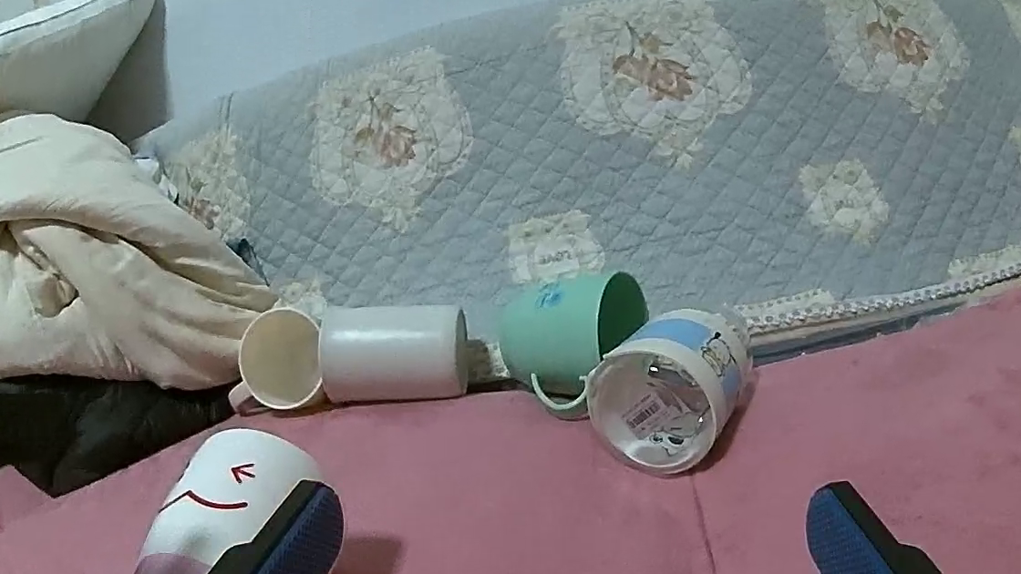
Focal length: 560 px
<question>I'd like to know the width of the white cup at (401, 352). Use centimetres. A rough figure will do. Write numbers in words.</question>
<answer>Seven centimetres</answer>
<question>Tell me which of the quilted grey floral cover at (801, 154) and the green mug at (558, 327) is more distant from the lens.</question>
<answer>The quilted grey floral cover</answer>
